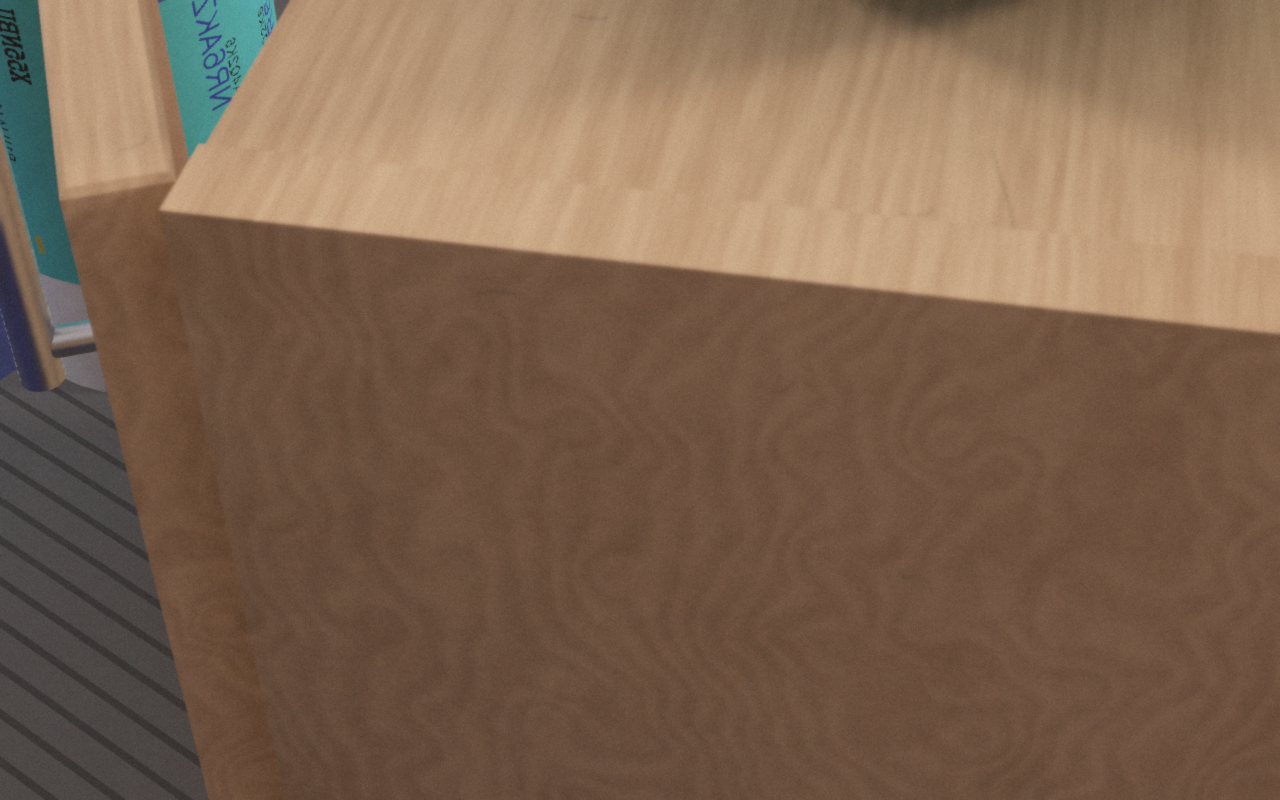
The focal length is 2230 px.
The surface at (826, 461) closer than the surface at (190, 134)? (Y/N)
Y.

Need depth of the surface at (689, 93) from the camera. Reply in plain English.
By my estimate, the surface at (689, 93) is 28.0cm from the camera.

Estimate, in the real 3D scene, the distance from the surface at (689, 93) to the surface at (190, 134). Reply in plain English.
Measured in 3D, the distance from the surface at (689, 93) to the surface at (190, 134) is 33.5cm.

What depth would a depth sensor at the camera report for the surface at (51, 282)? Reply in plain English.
The camera is separated from the surface at (51, 282) by 62.0cm.

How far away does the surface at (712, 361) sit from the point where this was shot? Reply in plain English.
The surface at (712, 361) has a depth from the camera of 26.2cm.

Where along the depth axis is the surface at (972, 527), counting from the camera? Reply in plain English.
The distance between the lens and the surface at (972, 527) is 27.1cm.

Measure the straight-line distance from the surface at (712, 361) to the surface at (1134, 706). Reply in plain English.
The distance separating the surface at (712, 361) and the surface at (1134, 706) is roughly 7.5cm.

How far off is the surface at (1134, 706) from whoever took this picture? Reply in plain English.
The range from the camera to the surface at (1134, 706) is 28.6cm.

